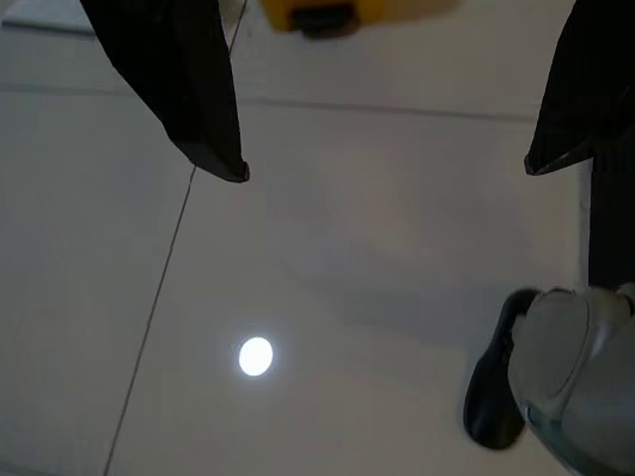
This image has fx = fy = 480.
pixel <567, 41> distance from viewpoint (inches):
3.3
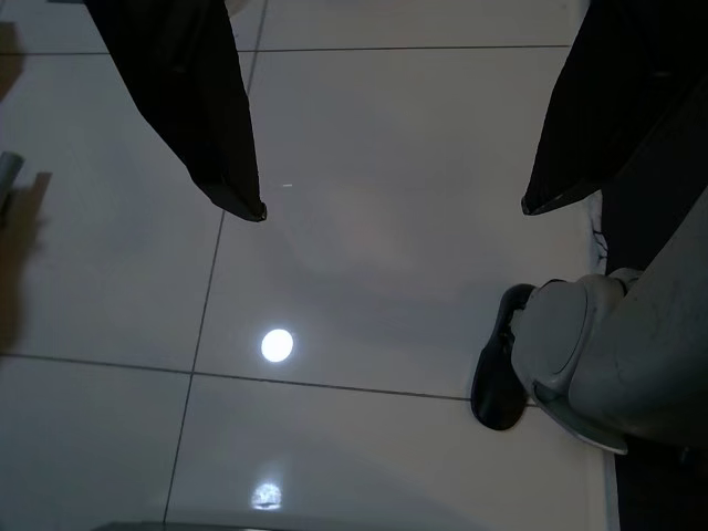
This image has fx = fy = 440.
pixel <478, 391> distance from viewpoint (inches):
21.4
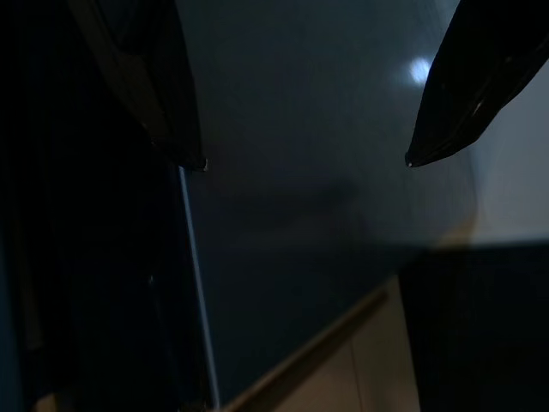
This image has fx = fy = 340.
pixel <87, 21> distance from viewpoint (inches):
2.4
